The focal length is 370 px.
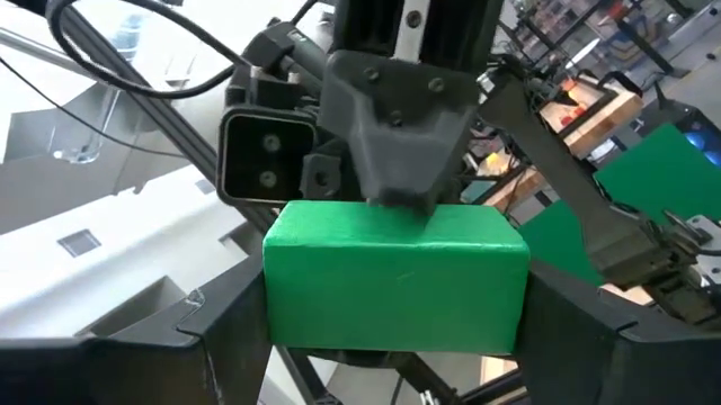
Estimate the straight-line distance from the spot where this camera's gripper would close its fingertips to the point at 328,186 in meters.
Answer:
0.073

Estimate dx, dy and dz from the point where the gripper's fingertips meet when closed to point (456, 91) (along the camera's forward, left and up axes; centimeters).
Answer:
(2.2, -2.5, 5.7)

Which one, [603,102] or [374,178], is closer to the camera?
[374,178]

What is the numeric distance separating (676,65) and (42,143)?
4.875 meters

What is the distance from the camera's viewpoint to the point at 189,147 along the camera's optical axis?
58.3cm

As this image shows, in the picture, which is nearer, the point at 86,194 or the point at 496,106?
the point at 496,106

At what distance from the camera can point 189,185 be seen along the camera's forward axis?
14.907 feet

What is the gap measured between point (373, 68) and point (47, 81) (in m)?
2.642

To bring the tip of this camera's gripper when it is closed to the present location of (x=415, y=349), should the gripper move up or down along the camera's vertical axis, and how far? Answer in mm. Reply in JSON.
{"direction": "down", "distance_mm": 19}

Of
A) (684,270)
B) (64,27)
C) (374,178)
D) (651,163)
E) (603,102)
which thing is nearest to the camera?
(374,178)

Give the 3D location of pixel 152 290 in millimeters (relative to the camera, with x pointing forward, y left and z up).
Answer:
(3617, 2048, -908)

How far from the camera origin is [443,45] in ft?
0.472

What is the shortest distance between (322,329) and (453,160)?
0.181 feet

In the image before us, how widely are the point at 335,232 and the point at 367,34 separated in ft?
0.314

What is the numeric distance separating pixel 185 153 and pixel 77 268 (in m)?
3.544

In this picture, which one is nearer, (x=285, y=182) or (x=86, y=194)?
(x=285, y=182)

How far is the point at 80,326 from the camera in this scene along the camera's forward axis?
301.5cm

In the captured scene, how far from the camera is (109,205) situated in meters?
3.752

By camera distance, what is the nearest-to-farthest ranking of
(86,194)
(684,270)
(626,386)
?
(626,386), (684,270), (86,194)

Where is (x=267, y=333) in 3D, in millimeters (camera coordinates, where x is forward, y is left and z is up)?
(90, 22, -33)

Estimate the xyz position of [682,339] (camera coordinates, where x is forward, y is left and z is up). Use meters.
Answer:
(0.052, -0.046, -0.020)

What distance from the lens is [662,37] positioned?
334.0 cm

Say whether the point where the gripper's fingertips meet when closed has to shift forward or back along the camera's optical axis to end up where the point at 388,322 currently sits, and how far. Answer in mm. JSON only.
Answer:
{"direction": "back", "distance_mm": 21}

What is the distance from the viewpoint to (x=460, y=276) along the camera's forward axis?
0.083 meters

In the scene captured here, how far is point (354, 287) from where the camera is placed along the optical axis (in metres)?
0.086

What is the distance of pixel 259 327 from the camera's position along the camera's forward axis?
8.4 cm

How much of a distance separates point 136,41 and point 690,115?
3.062 meters
